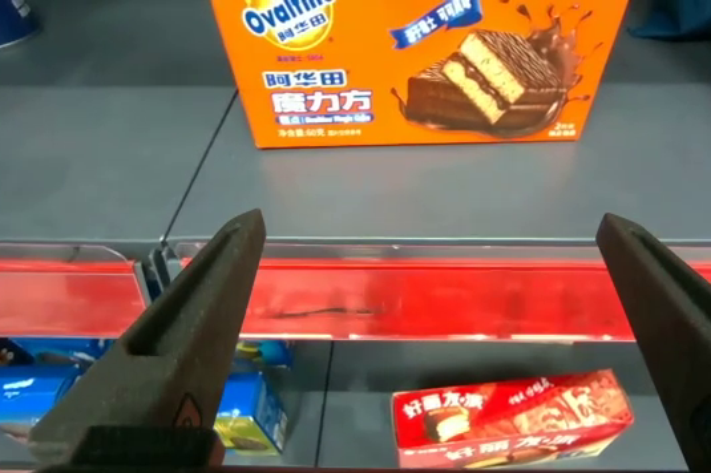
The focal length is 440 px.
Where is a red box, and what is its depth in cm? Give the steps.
Location: (542, 419)
Edge pixels: (395, 435), (630, 410)
Span in pixels = sqrt((630 - 395)**2 + (435 - 410)**2) = 236 px
Real span ~ 25.2 cm
Depth = focal length * real span / span in pixels = 440 * 25.2 / 236 = 47.0 cm
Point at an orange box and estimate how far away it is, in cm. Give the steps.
Location: (366, 72)
Edge pixels: (234, 73), (601, 73)
Span in pixels = 601 - 234 = 367 px
Real span ~ 18.8 cm
Depth = focal length * real span / span in pixels = 440 * 18.8 / 367 = 22.5 cm
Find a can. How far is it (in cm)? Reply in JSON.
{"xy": [1, 28], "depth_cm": 33.0}
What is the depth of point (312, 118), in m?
0.24
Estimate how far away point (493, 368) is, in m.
0.59
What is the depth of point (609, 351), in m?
0.60
